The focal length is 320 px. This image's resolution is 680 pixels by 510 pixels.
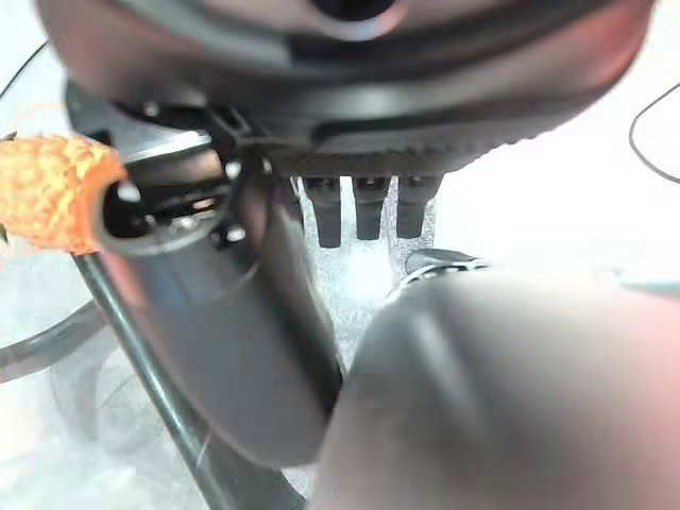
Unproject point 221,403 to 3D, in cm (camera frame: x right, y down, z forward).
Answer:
(-2.2, 2.6, 6.2)

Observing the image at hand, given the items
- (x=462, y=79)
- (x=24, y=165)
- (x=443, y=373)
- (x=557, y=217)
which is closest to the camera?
(x=462, y=79)

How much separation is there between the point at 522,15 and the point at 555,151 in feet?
2.110

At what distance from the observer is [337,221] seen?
0.503 feet

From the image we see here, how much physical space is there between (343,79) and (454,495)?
8.0cm

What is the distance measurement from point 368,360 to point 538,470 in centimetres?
5.2

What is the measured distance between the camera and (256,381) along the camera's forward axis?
60 millimetres

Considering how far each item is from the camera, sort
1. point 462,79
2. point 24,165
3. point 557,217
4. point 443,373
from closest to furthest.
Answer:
point 462,79, point 24,165, point 443,373, point 557,217

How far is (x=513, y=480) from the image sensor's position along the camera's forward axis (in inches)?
2.59

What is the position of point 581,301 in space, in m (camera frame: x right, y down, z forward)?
(0.123, 0.018, 0.161)

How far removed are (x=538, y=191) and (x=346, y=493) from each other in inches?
23.88

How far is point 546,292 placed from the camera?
16.3 cm

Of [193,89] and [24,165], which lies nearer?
[193,89]

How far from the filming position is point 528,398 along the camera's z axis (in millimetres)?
102

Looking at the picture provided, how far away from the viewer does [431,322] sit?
4.83 inches

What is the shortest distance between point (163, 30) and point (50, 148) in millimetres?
56

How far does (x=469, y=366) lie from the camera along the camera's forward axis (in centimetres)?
10.4

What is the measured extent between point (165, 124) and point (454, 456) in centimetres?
8.8

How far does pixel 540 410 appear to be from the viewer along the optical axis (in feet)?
0.328

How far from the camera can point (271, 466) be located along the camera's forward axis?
0.075 meters

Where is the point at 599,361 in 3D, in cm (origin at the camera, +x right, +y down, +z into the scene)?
(9.4, 3.4, 11.4)

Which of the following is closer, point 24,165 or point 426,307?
point 24,165

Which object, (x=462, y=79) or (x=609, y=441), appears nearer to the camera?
(x=462, y=79)
